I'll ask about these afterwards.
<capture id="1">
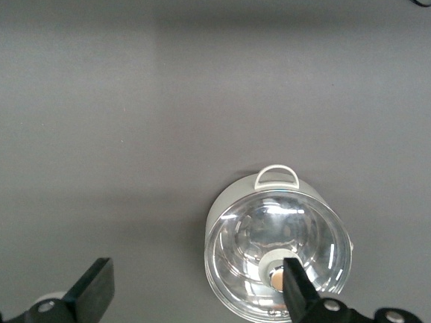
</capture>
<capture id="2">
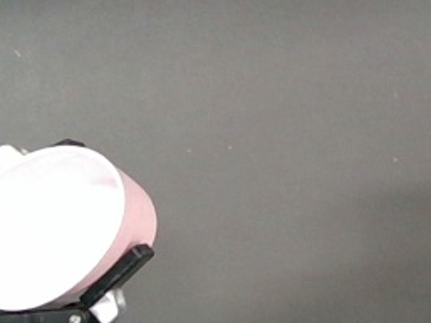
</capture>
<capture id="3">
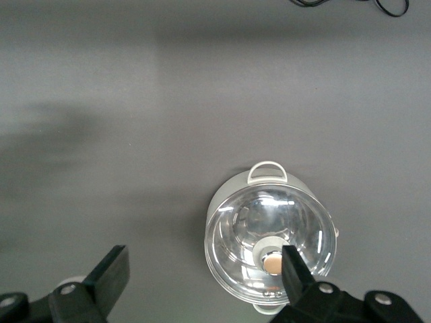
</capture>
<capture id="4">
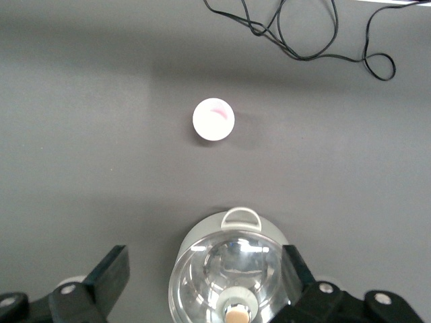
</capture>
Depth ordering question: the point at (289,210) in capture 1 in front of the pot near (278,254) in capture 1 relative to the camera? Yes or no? No.
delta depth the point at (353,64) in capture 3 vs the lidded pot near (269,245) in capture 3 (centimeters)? Estimated 11.2 centimeters.
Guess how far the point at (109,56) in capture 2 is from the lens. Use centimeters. 68.4 centimeters.
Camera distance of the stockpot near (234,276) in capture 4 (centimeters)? It's roughly 55.7 centimeters from the lens.
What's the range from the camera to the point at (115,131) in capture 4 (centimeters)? Its depth is about 56.8 centimeters.
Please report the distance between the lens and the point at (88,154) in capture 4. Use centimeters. Its depth is about 57.3 centimeters.
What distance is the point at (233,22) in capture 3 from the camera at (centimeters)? 53.6 centimeters or so.
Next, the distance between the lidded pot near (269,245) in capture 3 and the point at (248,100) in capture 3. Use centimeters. ~30.1 centimeters
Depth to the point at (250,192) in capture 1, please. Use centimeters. The camera is 46.2 centimeters from the point at (250,192) in capture 1.
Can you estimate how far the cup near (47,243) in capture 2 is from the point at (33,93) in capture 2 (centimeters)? roughly 41.0 centimeters
